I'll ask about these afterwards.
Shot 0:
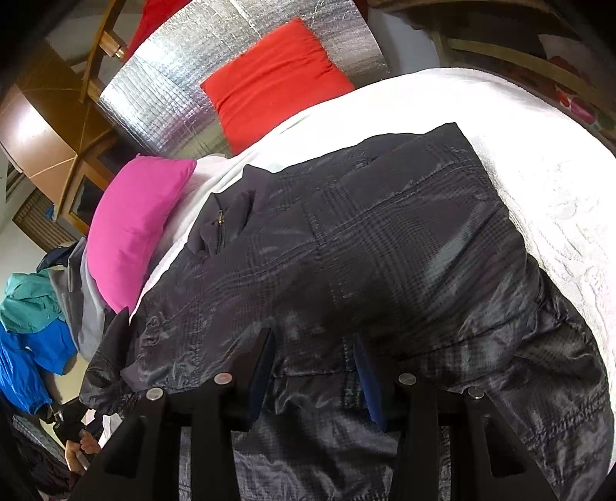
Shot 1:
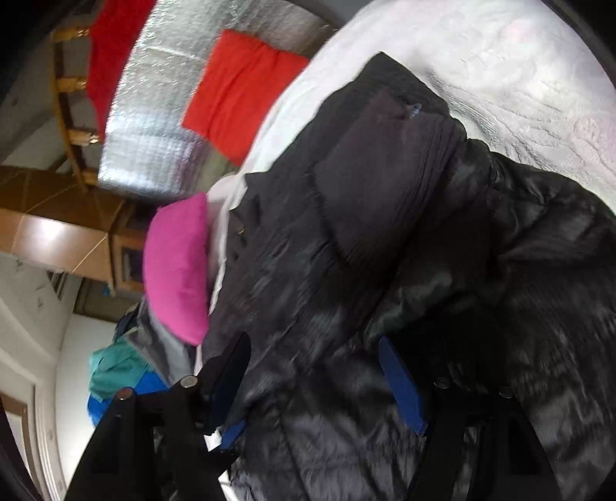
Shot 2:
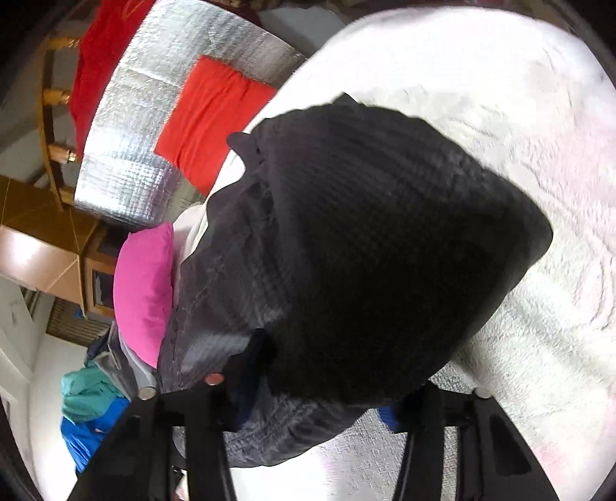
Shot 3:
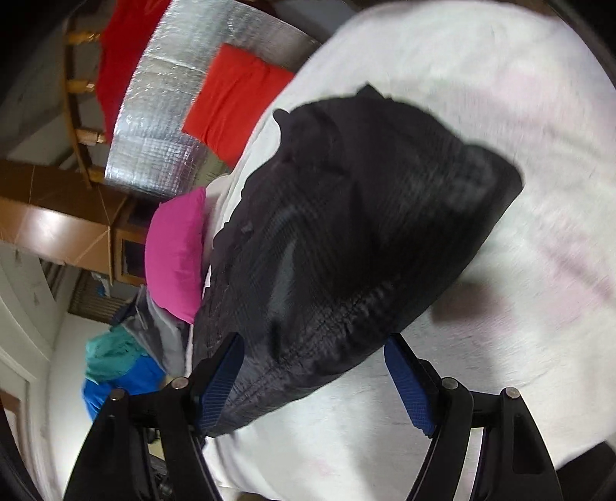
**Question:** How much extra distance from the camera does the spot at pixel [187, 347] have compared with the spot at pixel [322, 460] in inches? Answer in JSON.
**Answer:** {"value_in": 22.3}

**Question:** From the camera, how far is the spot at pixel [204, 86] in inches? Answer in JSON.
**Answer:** {"value_in": 24.3}

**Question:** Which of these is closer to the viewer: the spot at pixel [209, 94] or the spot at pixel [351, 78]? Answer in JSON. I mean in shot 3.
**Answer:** {"value": "spot at pixel [351, 78]"}

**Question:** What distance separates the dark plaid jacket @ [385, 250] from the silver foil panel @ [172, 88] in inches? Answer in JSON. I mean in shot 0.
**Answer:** {"value_in": 36.9}

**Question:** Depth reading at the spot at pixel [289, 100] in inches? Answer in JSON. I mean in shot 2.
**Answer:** {"value_in": 13.7}

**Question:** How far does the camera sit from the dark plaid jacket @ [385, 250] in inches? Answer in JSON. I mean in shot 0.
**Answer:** {"value_in": 5.5}

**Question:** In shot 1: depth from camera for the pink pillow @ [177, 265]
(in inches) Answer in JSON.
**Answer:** {"value_in": 19.1}

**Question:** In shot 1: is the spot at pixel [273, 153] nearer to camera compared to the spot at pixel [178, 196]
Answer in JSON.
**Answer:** {"value": true}

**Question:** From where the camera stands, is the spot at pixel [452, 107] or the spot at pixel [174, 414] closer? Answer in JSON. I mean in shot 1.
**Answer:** {"value": "spot at pixel [174, 414]"}

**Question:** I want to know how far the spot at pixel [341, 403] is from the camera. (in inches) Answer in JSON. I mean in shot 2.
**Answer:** {"value_in": 3.3}

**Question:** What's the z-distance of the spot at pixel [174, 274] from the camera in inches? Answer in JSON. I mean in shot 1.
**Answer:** {"value_in": 19.4}

